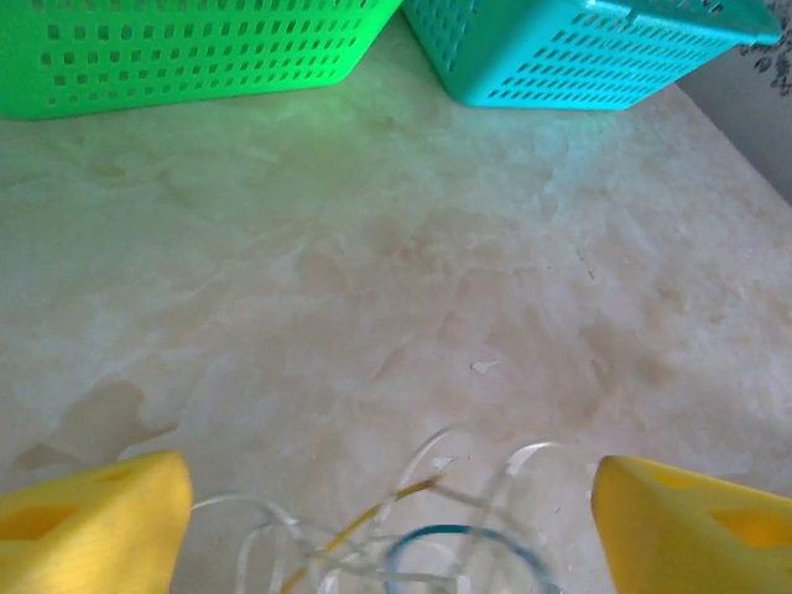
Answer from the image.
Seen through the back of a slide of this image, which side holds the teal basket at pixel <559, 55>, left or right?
Left
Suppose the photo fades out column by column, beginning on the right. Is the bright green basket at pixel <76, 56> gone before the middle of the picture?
No
